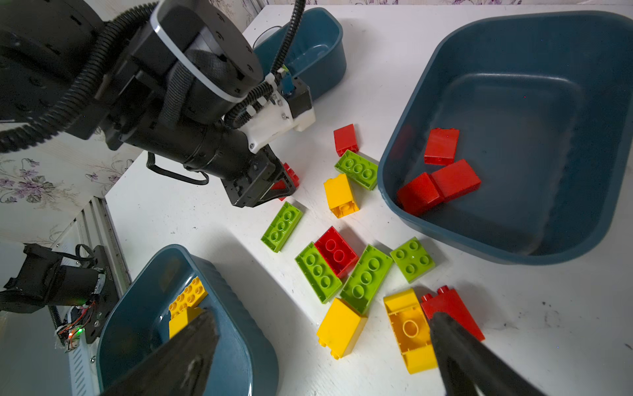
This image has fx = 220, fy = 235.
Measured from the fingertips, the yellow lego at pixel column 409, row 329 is 0.150 m away.
